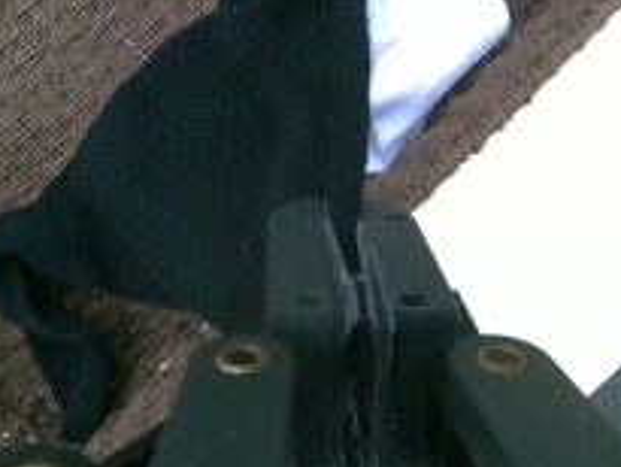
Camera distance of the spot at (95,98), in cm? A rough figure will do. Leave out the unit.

33

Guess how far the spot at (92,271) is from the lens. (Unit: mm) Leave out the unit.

314

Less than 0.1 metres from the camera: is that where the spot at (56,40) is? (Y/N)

N

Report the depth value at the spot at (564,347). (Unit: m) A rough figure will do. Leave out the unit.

0.39

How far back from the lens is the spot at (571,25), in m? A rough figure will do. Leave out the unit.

0.26

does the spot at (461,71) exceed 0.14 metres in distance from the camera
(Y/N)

Y

